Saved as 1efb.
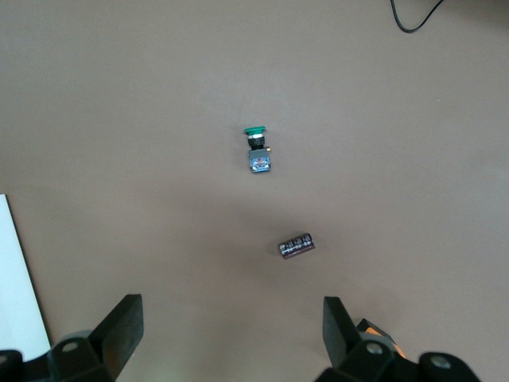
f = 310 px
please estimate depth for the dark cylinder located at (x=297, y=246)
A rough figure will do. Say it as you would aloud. Five hundred sixty millimetres.
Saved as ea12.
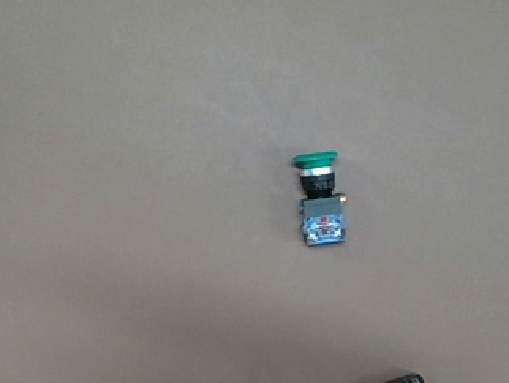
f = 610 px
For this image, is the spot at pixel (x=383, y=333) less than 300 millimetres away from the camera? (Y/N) N.
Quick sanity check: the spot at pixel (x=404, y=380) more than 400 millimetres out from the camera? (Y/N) Y.
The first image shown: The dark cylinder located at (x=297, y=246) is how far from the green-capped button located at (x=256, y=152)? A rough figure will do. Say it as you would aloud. One hundred eighty-five millimetres.
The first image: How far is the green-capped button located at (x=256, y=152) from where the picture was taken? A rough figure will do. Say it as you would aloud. Five hundred thirty-nine millimetres.
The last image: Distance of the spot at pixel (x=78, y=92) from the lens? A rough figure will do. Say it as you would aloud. Five hundred fifty-seven millimetres.
